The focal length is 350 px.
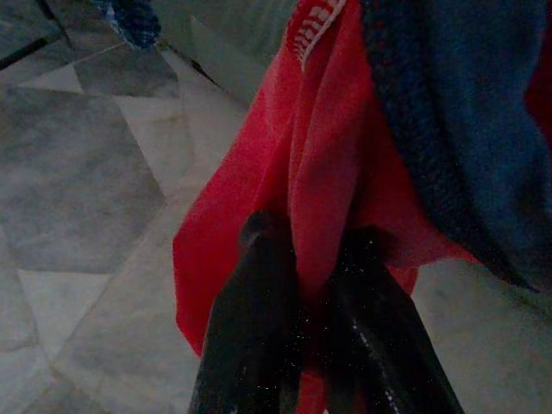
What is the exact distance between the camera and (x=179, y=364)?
0.589 metres

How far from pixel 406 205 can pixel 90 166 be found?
31.14 inches

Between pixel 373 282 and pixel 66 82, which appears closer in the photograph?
pixel 373 282

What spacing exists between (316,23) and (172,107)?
827 mm

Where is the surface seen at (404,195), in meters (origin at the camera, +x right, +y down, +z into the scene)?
(0.023, -0.002, 0.064)

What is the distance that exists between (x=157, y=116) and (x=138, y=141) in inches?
3.15

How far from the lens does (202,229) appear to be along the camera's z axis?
0.121 m

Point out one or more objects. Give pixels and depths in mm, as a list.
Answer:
- red cloth [319, 172]: 59 mm

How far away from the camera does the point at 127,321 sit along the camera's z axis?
61.1 cm

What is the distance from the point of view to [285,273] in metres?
0.061

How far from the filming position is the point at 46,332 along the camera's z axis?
59.1cm

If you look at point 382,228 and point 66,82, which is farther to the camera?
point 66,82

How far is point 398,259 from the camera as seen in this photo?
0.254 ft

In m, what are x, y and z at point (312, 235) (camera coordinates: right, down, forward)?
(0.006, 0.005, 0.063)

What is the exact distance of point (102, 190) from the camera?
2.334 ft

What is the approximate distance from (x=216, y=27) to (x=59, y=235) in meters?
0.477

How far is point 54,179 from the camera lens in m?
0.708

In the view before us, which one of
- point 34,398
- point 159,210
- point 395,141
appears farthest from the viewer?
point 159,210
